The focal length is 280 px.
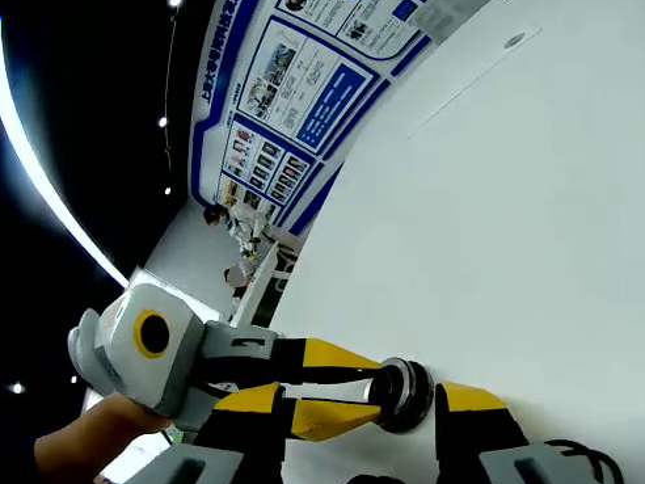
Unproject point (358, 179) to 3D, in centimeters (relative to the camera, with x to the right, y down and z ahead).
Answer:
(7.8, -14.1, 60.5)

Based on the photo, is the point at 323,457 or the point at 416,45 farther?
the point at 416,45

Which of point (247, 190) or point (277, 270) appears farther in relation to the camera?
point (247, 190)

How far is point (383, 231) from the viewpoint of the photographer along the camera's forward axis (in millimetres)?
316

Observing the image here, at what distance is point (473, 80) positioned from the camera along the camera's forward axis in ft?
0.975

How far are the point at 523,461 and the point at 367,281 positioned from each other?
0.244 meters

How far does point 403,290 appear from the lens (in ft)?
0.696

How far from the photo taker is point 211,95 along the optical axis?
8.351 feet

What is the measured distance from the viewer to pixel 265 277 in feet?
6.769

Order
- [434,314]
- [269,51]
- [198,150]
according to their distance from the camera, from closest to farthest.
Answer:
[434,314] < [269,51] < [198,150]

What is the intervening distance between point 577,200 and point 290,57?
2.488 metres

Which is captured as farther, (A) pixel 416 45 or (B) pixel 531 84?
(A) pixel 416 45

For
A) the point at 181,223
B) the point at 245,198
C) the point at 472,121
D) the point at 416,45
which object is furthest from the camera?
the point at 181,223

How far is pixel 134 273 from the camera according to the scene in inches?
144.00

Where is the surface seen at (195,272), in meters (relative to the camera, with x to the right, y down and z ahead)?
(-1.983, 0.440, 3.995)

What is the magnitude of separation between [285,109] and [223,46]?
93.1cm

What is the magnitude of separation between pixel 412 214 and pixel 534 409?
222 mm

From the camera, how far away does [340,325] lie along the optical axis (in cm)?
28.6

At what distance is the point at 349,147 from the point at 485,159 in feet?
8.543

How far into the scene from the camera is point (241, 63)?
2.146 m

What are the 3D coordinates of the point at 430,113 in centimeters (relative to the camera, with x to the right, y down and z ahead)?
(16.6, -20.9, 38.6)

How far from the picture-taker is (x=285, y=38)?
6.053 ft

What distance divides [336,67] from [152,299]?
2350mm
